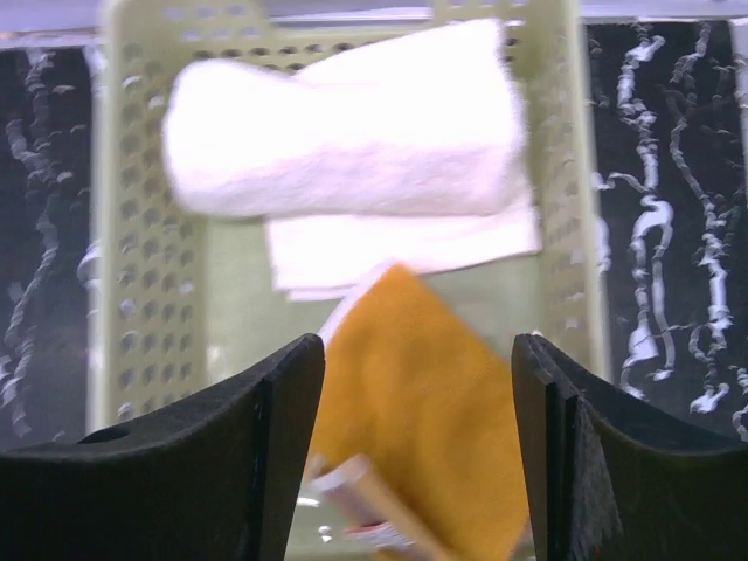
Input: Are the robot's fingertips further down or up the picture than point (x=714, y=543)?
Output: Up.
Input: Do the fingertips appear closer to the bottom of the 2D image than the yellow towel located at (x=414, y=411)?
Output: No.
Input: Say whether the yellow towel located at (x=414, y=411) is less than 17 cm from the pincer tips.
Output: Yes.
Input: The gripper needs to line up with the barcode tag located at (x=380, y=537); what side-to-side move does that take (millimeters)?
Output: Left by 21 mm.
